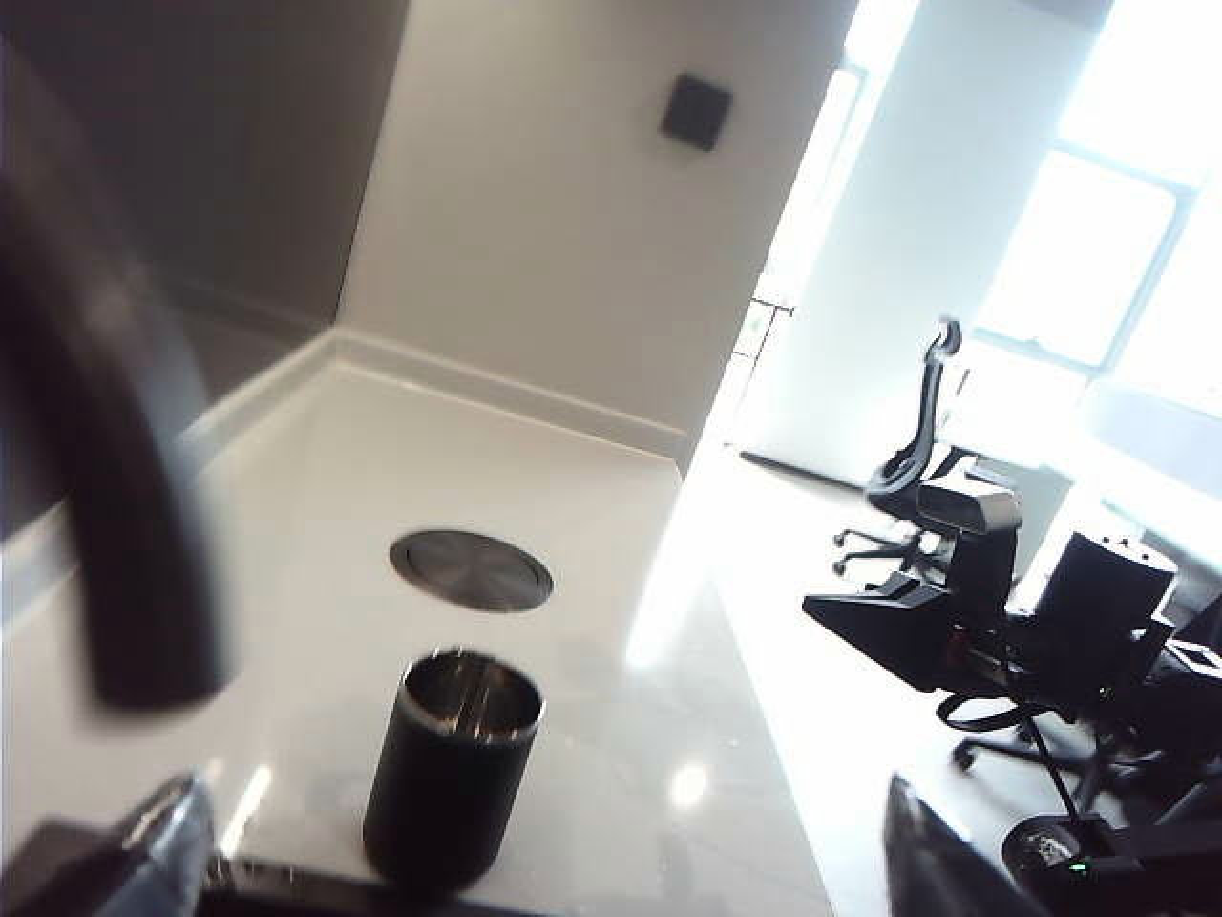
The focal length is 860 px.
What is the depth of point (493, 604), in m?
0.82
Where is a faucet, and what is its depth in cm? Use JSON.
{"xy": [117, 457], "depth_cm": 13.7}
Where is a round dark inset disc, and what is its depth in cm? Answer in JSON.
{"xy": [478, 572], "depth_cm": 87.0}
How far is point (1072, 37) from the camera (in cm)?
372.7
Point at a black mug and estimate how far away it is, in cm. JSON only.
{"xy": [468, 711], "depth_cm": 53.8}
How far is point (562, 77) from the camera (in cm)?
124.9
